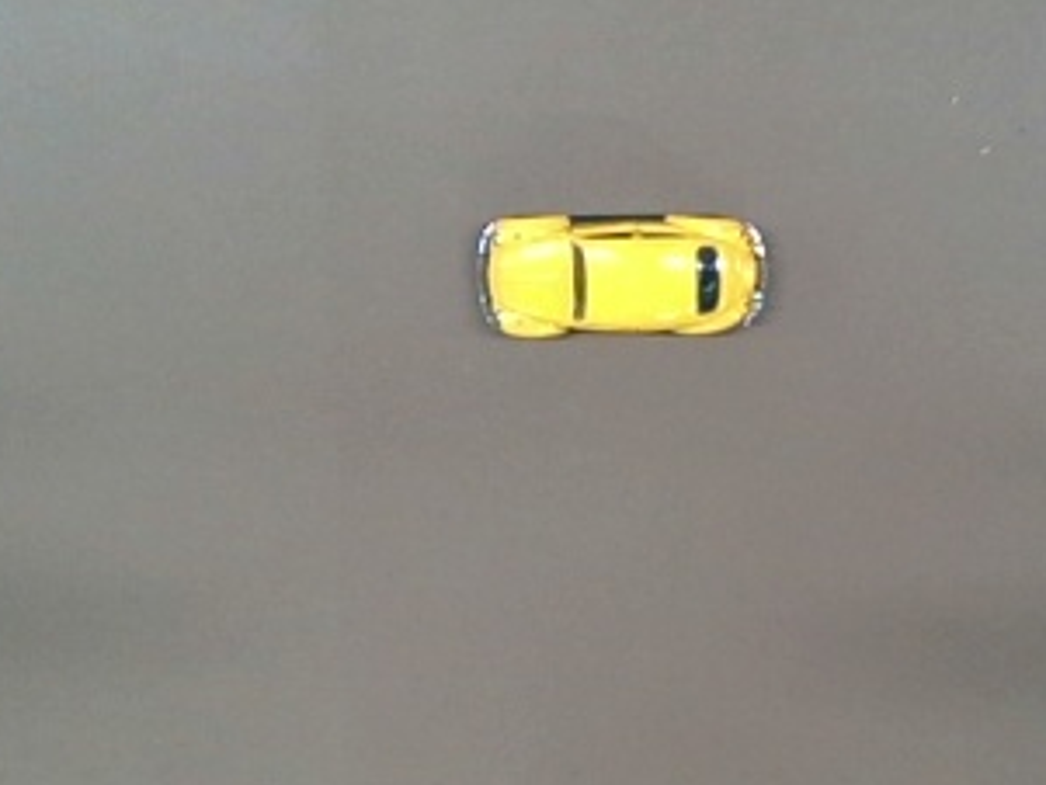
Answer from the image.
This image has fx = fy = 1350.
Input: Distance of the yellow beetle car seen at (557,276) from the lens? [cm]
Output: Around 51.8 cm.
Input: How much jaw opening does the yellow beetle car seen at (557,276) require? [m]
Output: 0.045 m
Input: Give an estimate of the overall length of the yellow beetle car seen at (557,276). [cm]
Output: My estimate is 11.1 cm.
